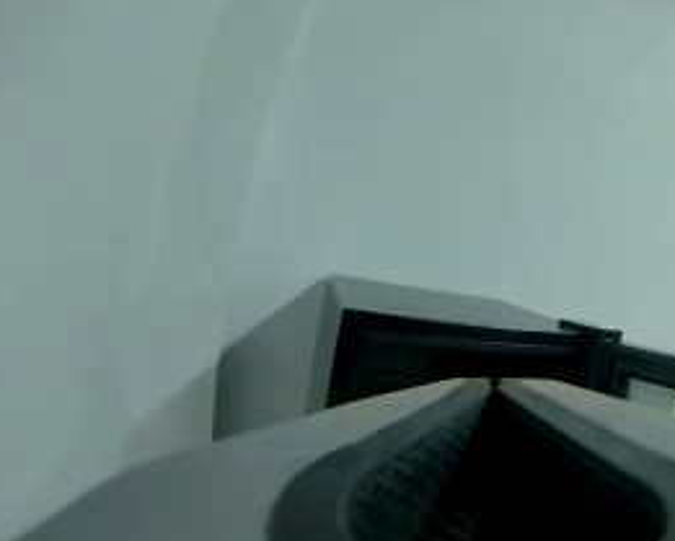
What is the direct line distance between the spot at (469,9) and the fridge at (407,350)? 78.3cm or so.
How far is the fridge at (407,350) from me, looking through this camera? Somewhere near 47.6cm.
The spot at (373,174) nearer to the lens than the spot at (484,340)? no
